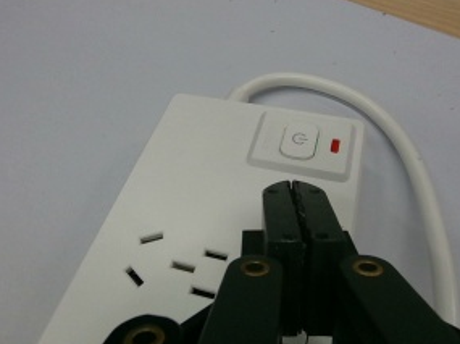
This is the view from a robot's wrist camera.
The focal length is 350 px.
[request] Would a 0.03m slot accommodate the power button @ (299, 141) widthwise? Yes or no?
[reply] Yes
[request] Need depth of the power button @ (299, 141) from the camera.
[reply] 13.4cm
